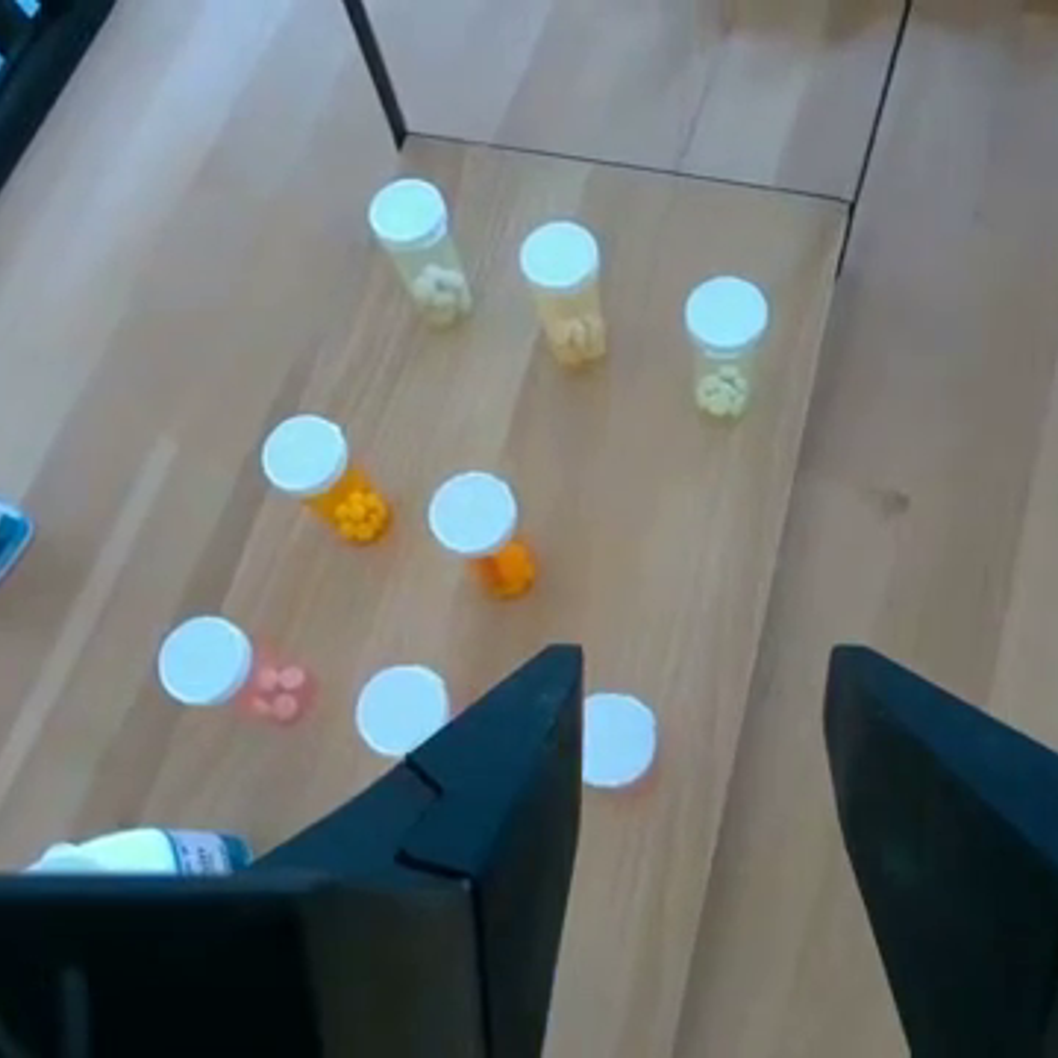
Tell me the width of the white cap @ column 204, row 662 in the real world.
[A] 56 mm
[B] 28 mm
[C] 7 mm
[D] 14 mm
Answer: B
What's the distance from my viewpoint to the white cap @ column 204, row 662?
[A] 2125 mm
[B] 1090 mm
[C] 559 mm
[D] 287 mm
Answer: D
